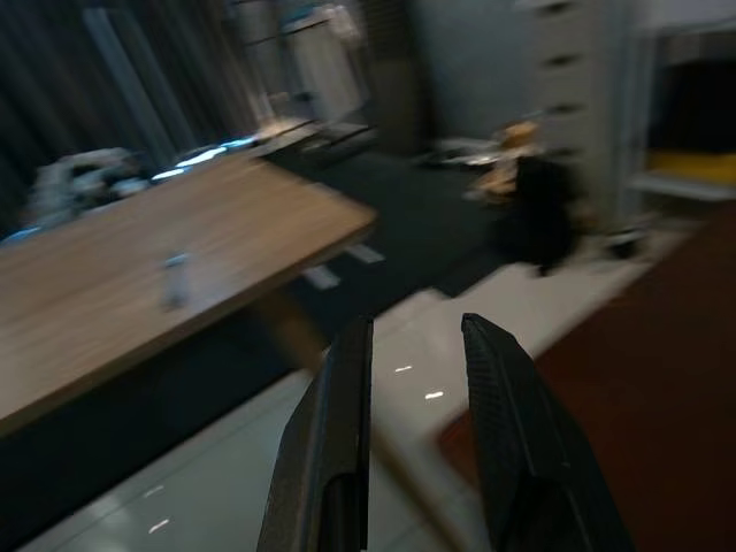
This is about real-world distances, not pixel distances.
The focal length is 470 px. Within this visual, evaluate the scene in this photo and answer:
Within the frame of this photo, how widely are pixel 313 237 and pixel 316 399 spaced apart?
18.74 inches

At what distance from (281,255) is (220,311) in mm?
93

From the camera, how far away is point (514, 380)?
0.082m

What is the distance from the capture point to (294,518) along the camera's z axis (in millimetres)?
62

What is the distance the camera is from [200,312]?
474mm

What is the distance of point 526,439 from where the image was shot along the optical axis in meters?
0.072

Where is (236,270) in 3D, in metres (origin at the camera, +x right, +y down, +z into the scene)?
(-0.153, 0.004, 0.538)

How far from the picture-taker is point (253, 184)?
0.827m

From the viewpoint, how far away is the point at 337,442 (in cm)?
7.0

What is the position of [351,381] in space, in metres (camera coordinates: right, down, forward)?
(-0.003, 0.020, 0.081)

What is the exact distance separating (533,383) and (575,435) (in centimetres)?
1.0

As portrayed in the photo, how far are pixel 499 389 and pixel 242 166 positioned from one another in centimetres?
95.7

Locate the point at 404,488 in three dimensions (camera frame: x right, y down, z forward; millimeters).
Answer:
(57, 369, 780)

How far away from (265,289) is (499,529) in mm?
447

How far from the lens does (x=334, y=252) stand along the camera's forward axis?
0.521 m

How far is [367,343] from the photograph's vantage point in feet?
0.314

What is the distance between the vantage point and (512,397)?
7.8 cm

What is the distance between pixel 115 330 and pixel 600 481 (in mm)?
532
